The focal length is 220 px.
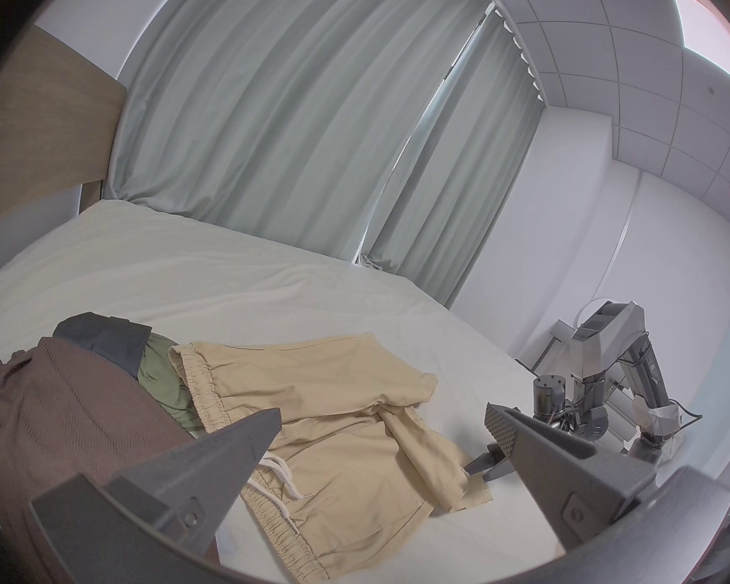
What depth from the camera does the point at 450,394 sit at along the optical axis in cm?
49.8

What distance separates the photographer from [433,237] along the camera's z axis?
5.692 ft

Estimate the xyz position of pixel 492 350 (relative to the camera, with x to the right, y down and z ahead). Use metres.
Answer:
(0.652, 0.299, 0.996)

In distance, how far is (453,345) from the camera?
2.718 ft

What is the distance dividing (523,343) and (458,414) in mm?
2053

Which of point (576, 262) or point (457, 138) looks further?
point (576, 262)

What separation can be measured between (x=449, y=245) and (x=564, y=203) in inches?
51.99

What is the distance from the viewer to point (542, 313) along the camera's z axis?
5.894 ft

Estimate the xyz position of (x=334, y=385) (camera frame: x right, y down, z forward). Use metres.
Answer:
(-0.041, 0.124, 0.278)

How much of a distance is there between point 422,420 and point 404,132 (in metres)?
1.463

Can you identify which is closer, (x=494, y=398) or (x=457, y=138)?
(x=494, y=398)

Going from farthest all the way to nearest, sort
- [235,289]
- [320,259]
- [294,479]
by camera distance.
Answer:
[320,259] > [235,289] > [294,479]

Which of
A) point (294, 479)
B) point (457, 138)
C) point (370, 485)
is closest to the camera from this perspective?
point (294, 479)

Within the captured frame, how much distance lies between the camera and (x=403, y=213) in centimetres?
144.2

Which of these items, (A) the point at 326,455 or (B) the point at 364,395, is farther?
(B) the point at 364,395

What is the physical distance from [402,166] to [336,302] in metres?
1.054

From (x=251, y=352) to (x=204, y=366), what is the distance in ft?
0.415

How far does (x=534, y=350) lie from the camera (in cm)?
189.9

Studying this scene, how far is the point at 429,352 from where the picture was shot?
67.7 cm

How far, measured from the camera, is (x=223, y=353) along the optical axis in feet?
0.889

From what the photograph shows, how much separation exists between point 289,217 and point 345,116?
2.002ft

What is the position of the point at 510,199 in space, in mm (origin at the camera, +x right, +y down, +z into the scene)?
(1504, -980, 1918)

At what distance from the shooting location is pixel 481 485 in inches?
9.89
